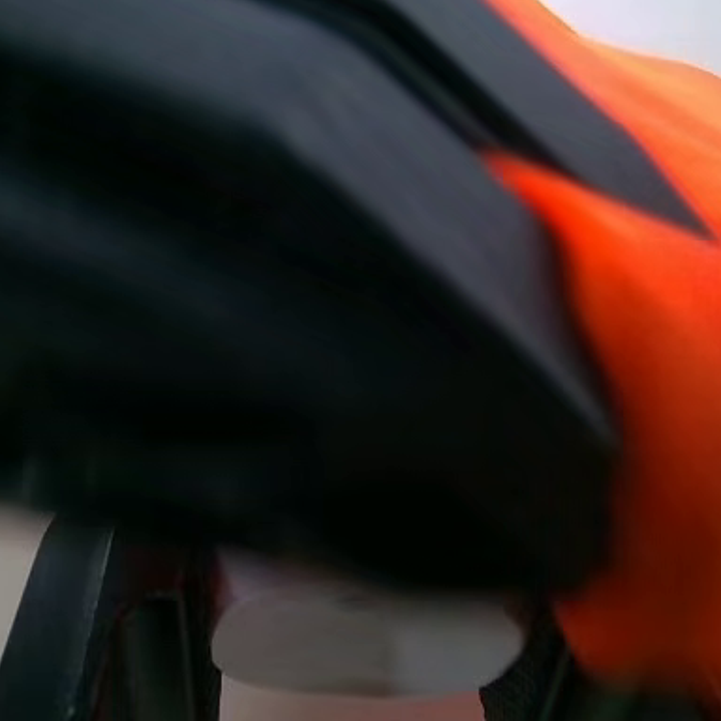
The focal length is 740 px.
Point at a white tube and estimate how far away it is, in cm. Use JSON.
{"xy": [365, 639], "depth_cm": 6.7}
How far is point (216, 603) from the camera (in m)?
0.064
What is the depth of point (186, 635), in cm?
6.4
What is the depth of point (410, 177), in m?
0.063
